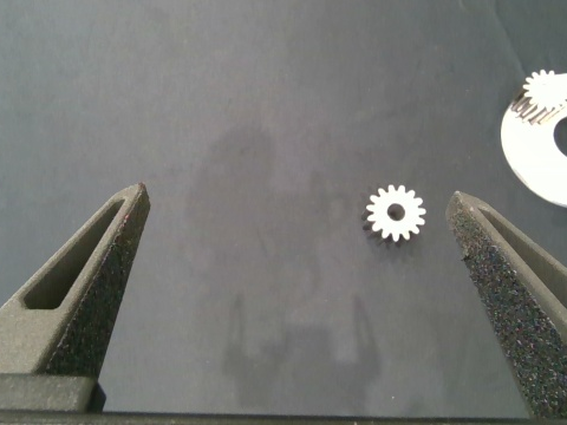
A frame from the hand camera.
- the point at (4, 365) distance from viewpoint: 62 millimetres.
- estimated depth of the point at (265, 118): 390 millimetres.
- Euclidean the point at (258, 176)–the point at (274, 337): 151 millimetres.
- estimated 3D distance, the point at (145, 236) to the point at (287, 216): 137 millimetres.
- distance from camera to the point at (258, 176): 375 millimetres.
